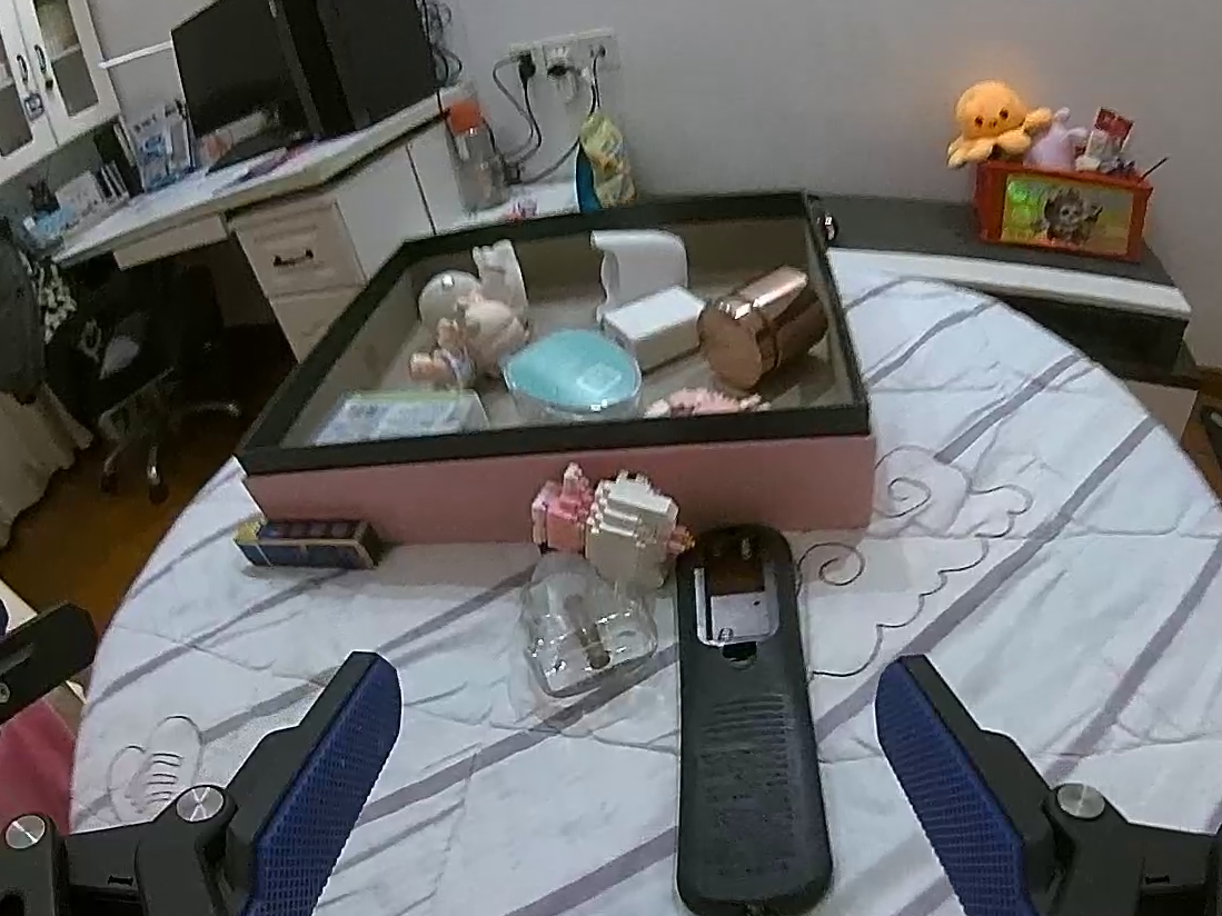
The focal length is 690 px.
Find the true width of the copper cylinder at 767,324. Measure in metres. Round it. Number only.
0.04
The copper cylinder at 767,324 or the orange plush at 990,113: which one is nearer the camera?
copper cylinder
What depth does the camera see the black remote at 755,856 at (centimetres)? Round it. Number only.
17
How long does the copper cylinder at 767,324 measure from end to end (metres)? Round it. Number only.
0.07
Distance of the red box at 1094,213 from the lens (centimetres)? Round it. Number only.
94
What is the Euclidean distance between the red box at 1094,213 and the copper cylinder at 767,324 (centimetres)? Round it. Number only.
105
